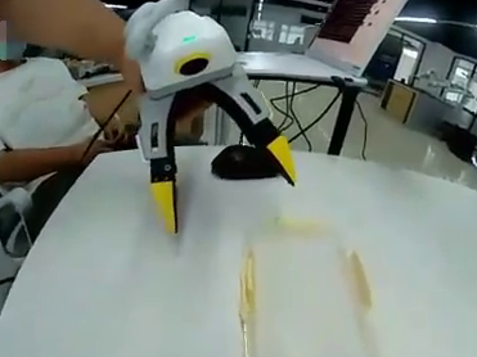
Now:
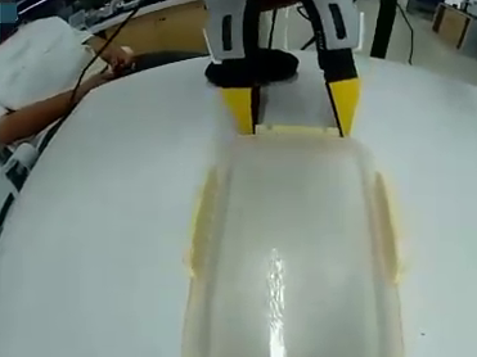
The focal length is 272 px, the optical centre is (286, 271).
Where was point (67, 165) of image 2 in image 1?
[91, 223]
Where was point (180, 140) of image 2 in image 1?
[201, 220]
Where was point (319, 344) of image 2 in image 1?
out of view
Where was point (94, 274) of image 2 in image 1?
[144, 318]
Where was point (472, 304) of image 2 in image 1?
[420, 328]
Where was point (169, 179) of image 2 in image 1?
[199, 250]
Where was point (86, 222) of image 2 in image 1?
[127, 277]
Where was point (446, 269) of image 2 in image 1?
[399, 308]
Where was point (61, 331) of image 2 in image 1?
out of view
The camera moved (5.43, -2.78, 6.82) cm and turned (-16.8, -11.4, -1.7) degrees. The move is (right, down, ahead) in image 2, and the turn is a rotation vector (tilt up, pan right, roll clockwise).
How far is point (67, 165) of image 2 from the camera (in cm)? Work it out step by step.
In image 1: (91, 223)
Lens distortion: too large to triangulate
Depth by eye ≈ 19.6 cm
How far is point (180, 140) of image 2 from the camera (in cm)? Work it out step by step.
In image 1: (201, 220)
Lens distortion: too large to triangulate
Depth by eye ≈ 19.7 cm
